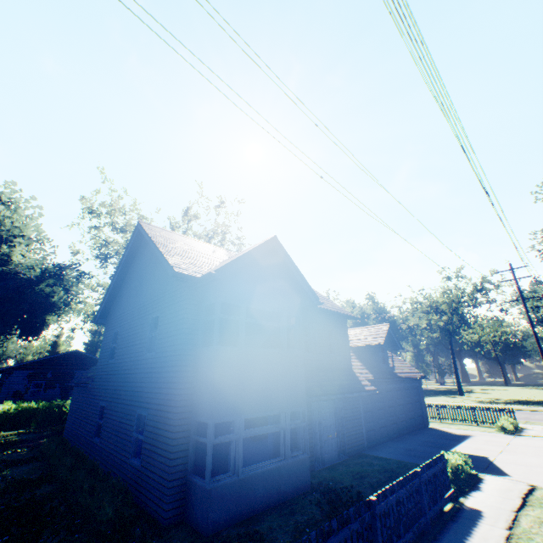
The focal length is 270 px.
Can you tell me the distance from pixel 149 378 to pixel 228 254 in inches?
335

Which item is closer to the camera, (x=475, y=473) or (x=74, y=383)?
(x=475, y=473)

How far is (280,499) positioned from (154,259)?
34.3 ft

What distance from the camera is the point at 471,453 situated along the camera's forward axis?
43.3 feet

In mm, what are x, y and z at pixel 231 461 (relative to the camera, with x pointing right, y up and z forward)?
(-1203, -5684, 8102)

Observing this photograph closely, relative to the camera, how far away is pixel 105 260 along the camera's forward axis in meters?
33.1

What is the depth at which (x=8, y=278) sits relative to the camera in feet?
100

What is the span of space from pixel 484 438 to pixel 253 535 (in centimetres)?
1666

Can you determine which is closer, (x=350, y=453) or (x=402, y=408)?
(x=350, y=453)

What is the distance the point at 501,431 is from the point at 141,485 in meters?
21.0

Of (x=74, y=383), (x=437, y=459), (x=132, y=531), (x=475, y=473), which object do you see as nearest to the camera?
(x=132, y=531)

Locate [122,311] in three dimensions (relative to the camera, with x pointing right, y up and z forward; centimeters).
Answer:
(-791, -214, 1443)

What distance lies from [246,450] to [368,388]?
23.8 feet

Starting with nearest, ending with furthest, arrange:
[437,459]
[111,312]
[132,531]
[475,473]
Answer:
1. [132,531]
2. [437,459]
3. [475,473]
4. [111,312]

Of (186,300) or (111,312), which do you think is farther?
(111,312)

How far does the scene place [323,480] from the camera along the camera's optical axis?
10.1m

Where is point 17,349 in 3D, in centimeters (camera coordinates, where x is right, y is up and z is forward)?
(-7189, -2220, 7681)

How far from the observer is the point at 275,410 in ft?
30.2

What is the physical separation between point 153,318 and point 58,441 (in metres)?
9.09

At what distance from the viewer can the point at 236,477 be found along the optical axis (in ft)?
25.1

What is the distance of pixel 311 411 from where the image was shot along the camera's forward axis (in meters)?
12.0

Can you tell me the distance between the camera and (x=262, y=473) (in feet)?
27.0

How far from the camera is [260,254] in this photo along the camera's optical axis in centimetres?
1078
